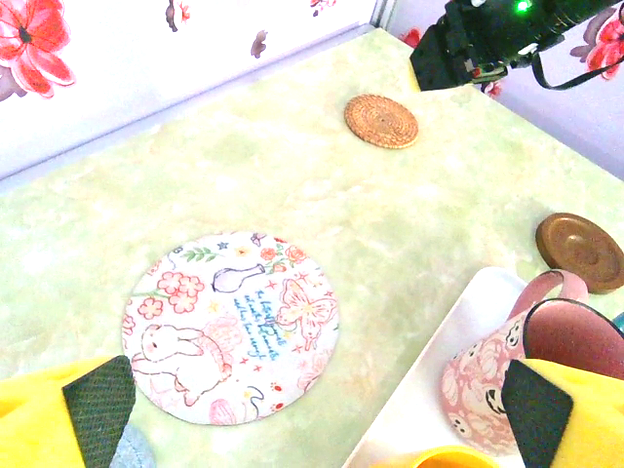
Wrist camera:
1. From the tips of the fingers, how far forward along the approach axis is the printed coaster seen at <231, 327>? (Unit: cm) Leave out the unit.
17.5
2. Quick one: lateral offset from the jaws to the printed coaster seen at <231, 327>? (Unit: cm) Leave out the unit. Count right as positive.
-7.3
